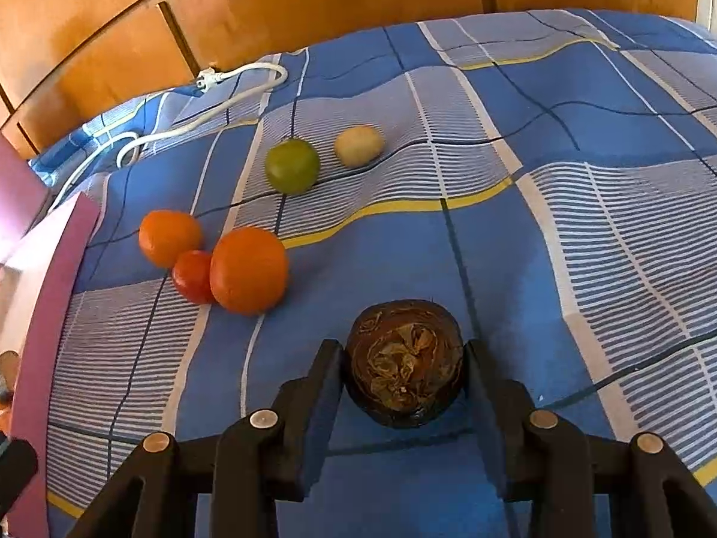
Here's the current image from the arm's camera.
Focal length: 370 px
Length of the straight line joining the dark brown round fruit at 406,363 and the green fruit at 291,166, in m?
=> about 0.139 m
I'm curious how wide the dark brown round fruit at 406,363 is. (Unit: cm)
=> about 3.6 cm
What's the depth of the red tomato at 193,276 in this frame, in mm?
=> about 158 mm
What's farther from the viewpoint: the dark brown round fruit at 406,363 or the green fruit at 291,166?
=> the green fruit
